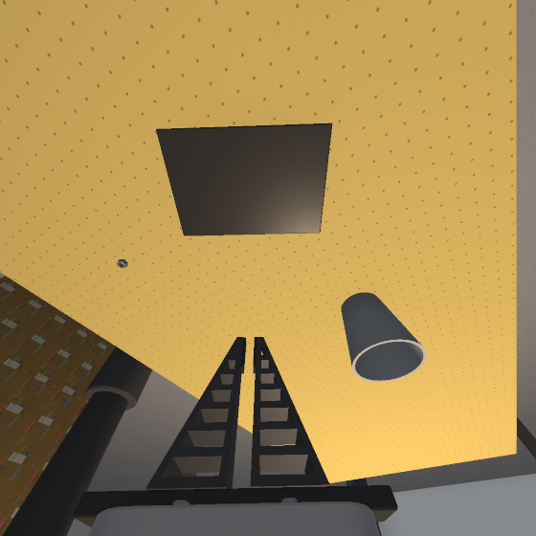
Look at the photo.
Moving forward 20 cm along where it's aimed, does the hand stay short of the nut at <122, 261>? no
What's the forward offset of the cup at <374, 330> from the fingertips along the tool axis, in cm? 6 cm
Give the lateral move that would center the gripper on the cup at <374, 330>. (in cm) 12 cm to the right
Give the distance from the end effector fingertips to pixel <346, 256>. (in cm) 16 cm
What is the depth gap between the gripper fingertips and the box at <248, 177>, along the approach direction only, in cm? 7 cm
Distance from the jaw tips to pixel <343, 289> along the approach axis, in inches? 5 in
